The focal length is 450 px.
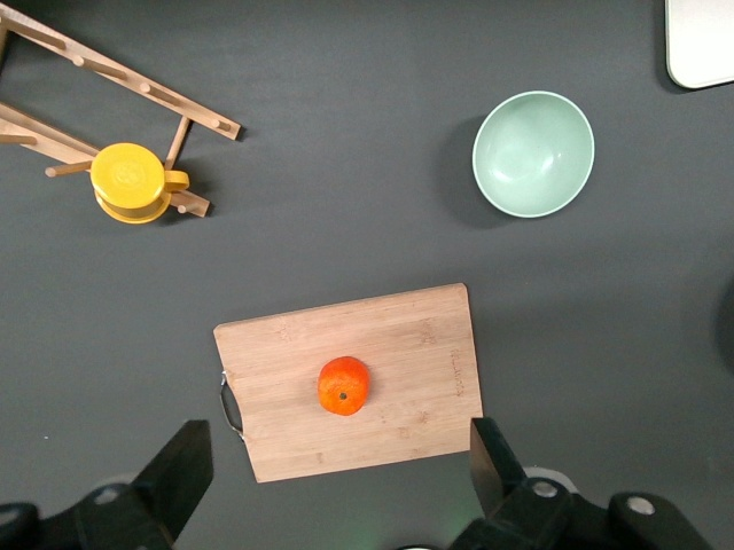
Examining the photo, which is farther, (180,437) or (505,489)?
(180,437)

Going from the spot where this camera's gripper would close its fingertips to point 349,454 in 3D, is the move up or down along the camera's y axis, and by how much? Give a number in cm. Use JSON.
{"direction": "down", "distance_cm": 18.1}

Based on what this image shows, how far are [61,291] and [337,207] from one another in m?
0.377

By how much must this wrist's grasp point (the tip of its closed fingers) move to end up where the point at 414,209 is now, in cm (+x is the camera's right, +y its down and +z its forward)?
(6.5, -15.0, 38.6)

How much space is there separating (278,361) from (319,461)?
160 mm

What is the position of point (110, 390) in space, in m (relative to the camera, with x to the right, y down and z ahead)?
(-0.358, 0.152, 0.607)

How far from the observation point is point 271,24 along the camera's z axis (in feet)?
1.642

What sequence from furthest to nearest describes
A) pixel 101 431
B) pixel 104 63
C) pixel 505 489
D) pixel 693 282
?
1. pixel 101 431
2. pixel 693 282
3. pixel 104 63
4. pixel 505 489

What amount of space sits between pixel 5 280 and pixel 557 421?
763 mm

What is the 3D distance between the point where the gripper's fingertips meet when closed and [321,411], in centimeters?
45.6

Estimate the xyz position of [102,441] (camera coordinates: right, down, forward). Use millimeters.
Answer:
(-381, 230, 626)

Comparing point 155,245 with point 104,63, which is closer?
point 104,63

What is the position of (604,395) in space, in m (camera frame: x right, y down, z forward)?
(0.324, 0.161, 0.610)

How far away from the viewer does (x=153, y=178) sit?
0.448 metres

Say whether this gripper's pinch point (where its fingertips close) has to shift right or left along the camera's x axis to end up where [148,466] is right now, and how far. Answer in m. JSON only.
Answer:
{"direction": "left", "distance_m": 0.049}

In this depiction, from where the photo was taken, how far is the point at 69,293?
0.574 m

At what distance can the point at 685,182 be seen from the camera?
54.3 cm

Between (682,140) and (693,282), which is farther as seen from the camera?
(693,282)

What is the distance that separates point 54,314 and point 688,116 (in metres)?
0.834

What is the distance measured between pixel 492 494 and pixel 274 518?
63.7 cm

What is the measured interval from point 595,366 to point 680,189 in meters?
0.248

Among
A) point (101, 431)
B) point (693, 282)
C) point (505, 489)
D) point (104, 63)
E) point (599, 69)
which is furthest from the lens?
point (101, 431)

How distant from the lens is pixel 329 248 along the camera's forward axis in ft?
1.844

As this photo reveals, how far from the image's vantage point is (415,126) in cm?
52.7

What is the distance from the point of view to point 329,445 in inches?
24.19

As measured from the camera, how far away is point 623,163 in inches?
21.17

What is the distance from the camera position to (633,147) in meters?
0.533
